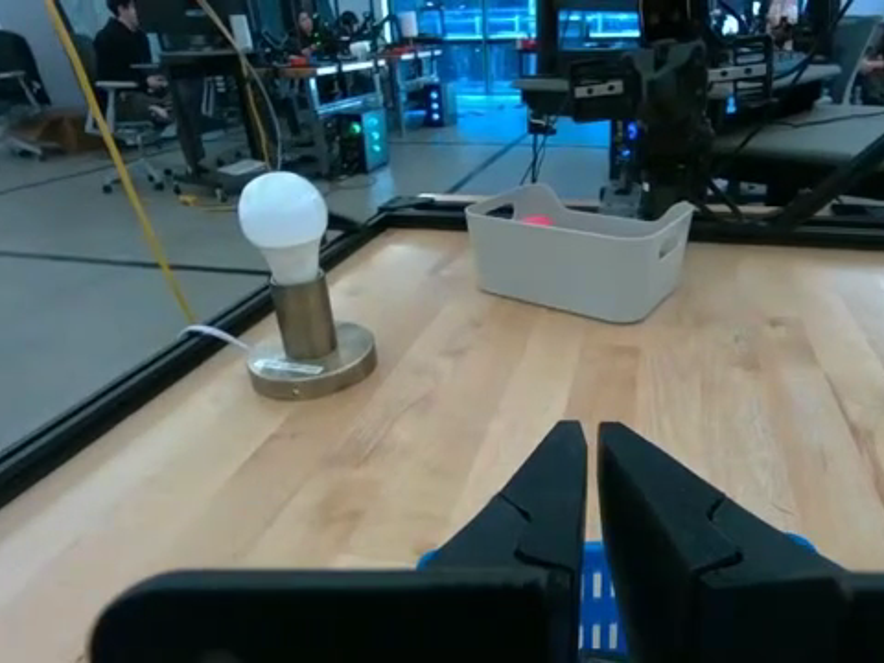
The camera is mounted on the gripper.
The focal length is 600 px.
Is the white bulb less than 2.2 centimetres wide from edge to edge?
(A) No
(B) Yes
A
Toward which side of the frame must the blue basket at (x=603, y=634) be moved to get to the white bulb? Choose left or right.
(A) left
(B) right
A
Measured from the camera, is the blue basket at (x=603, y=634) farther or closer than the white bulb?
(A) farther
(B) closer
B
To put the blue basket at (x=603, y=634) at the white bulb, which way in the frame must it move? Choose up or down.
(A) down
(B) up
B
